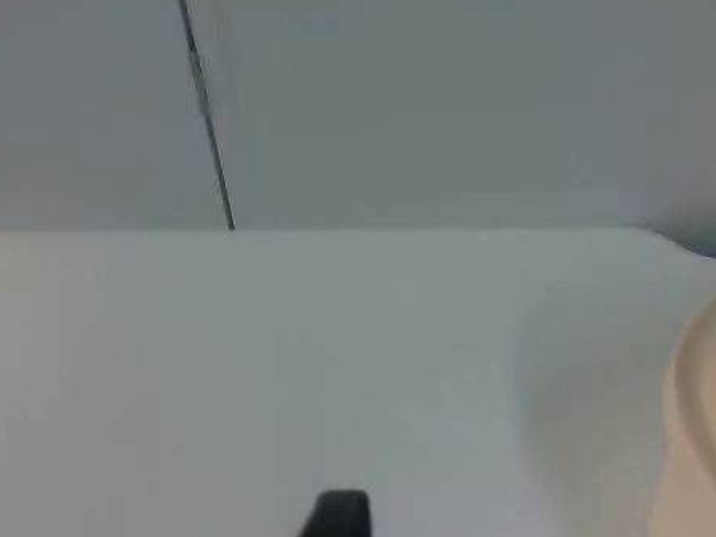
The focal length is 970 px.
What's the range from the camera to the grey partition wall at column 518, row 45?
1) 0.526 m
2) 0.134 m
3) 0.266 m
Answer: 1) 0.526 m
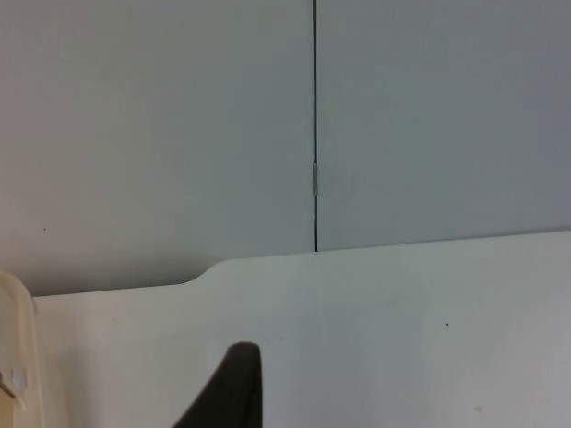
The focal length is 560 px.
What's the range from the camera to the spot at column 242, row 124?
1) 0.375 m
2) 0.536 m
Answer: 2) 0.536 m
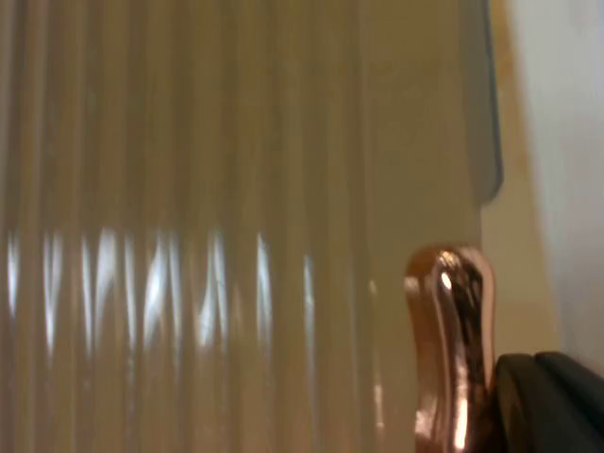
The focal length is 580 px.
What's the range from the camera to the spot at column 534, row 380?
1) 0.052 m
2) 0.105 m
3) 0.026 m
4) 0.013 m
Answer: 2) 0.105 m
